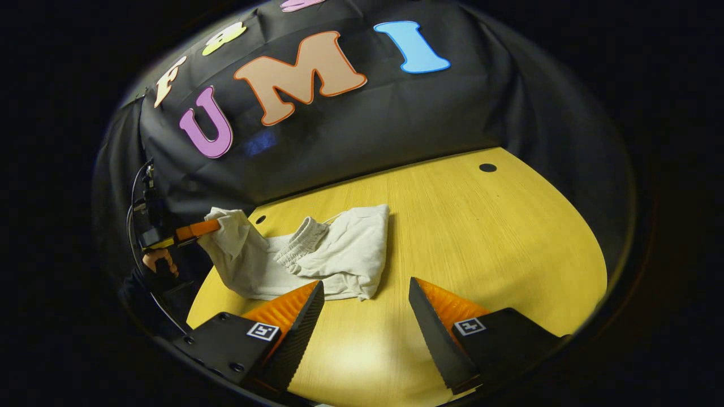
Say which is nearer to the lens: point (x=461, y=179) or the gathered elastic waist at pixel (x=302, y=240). The gathered elastic waist at pixel (x=302, y=240).
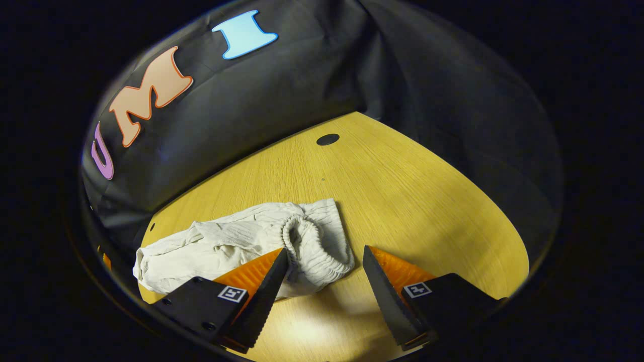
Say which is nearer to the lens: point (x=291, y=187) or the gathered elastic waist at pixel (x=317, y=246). The gathered elastic waist at pixel (x=317, y=246).
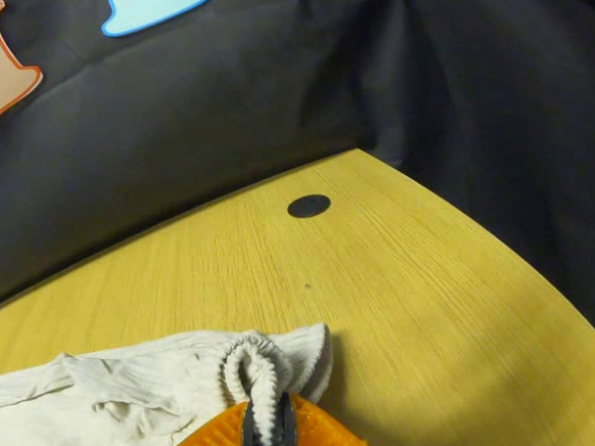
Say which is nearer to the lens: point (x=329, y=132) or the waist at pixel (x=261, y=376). The waist at pixel (x=261, y=376).
